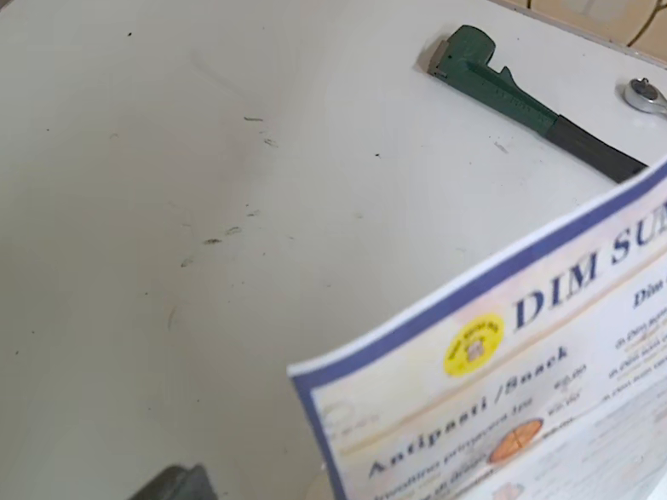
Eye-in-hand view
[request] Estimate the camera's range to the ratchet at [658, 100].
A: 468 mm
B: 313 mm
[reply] A: 468 mm
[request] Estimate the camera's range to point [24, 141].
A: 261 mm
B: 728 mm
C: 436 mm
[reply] C: 436 mm
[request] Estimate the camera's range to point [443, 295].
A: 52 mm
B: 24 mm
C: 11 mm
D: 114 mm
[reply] D: 114 mm
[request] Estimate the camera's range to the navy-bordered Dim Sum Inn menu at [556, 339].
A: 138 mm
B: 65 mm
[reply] A: 138 mm
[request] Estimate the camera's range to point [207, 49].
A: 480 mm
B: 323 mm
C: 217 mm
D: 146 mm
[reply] A: 480 mm
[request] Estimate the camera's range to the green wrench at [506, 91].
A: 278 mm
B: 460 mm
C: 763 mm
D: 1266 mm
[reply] B: 460 mm
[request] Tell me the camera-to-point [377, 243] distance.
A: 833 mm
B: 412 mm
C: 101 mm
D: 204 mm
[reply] B: 412 mm
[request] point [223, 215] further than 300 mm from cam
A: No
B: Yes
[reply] B: Yes
